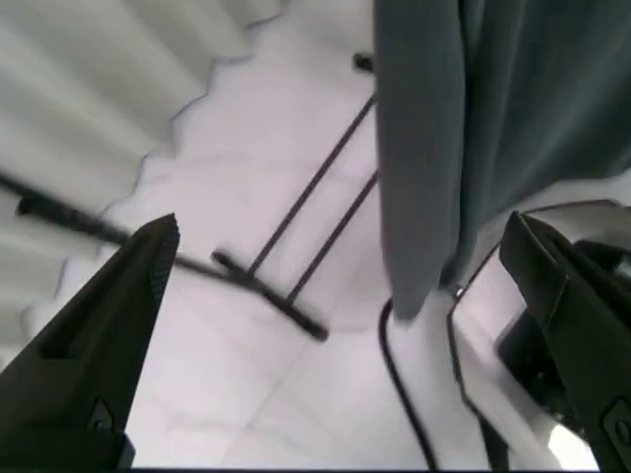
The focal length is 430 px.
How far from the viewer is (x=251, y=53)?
1.383 m

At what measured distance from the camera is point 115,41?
1094 mm

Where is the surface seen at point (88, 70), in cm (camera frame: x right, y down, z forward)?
(-57.2, -42.0, 105.7)

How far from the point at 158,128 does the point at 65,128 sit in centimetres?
27.3

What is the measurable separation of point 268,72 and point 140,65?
38.6 cm

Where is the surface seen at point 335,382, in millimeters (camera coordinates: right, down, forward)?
(49, 354, 1024)

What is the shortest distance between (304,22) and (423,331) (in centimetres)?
101.7

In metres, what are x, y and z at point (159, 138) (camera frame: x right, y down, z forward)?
(-0.483, -0.303, 1.310)

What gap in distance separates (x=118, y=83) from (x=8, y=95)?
27.8 centimetres

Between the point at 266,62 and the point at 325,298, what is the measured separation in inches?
31.13

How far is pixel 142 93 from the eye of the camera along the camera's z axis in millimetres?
1240

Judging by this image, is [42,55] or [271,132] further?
[271,132]

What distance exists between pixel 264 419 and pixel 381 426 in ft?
0.939

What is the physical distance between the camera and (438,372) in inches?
38.08

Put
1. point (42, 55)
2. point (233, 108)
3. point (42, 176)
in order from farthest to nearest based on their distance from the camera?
point (233, 108), point (42, 176), point (42, 55)

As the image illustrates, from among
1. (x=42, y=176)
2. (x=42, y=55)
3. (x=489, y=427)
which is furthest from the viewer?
(x=42, y=176)

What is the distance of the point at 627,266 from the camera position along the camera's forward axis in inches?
31.05

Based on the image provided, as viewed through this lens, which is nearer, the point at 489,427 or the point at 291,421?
the point at 489,427

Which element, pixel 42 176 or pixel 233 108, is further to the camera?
pixel 233 108

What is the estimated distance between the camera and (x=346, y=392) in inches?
39.78

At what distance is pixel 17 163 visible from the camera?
1067 millimetres

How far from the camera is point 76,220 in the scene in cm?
54.7

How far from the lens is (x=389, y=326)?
1022 mm
